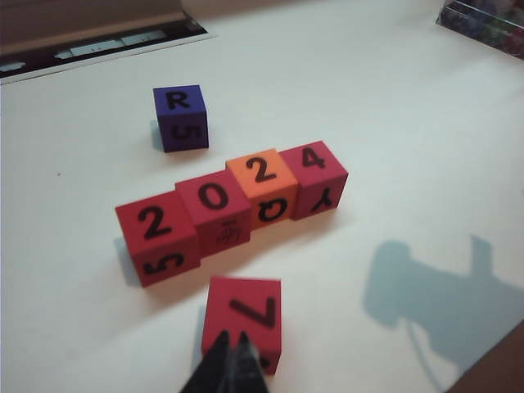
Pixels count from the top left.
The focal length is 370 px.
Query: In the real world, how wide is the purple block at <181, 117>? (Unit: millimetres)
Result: About 50 millimetres.
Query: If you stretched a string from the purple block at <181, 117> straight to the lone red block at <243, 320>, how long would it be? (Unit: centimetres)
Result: ~22.9 centimetres
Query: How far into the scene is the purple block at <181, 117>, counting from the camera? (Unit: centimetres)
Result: About 38.5 centimetres from the camera.
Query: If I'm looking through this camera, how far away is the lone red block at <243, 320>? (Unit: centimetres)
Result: Depth: 24.3 centimetres.
